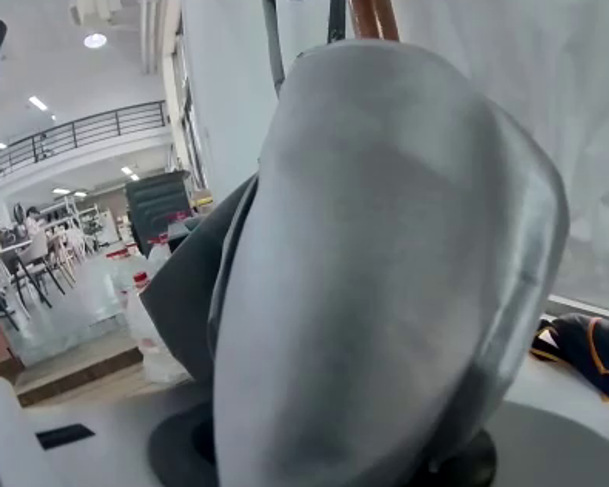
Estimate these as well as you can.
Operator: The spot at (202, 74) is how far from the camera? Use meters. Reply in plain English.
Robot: In this image, the depth of the spot at (202, 74) is roughly 1.903 m.
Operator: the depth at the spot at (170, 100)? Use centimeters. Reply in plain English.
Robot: The spot at (170, 100) appears at a camera distance of 499.0 cm.
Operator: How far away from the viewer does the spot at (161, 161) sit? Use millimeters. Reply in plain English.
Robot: The spot at (161, 161) sits 5996 mm from the camera.
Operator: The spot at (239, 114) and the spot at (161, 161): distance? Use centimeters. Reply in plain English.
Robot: Measured in 3D, the distance from the spot at (239, 114) to the spot at (161, 161) is 614.0 cm.
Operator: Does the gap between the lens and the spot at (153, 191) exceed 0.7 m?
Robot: yes
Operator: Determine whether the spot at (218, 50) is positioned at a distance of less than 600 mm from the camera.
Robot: no
